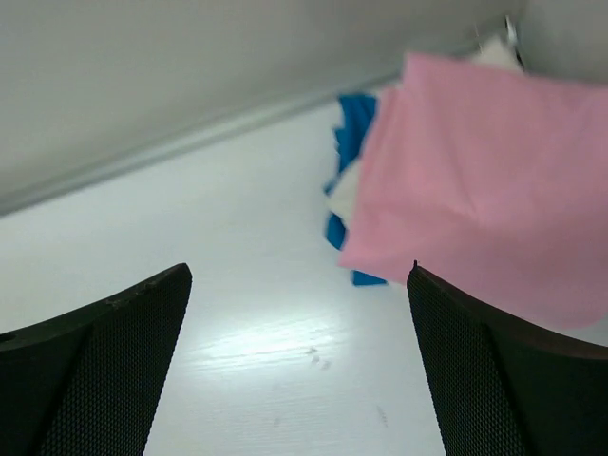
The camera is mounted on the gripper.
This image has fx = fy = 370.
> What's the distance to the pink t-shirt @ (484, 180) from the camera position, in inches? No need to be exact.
12
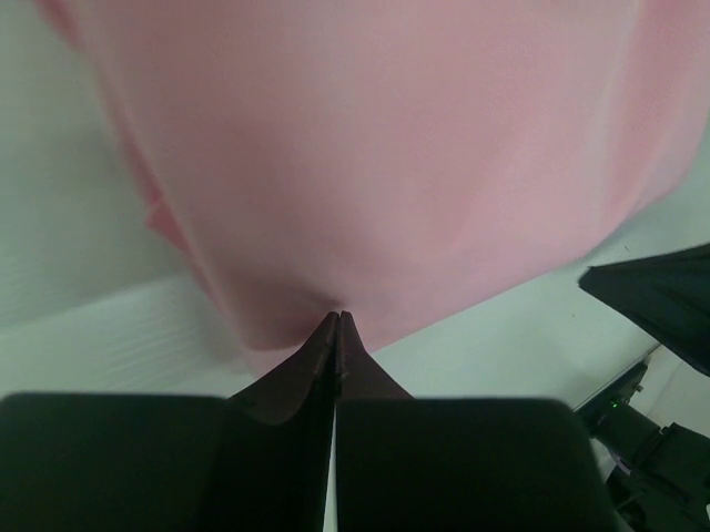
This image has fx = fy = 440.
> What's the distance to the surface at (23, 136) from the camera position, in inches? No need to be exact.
4
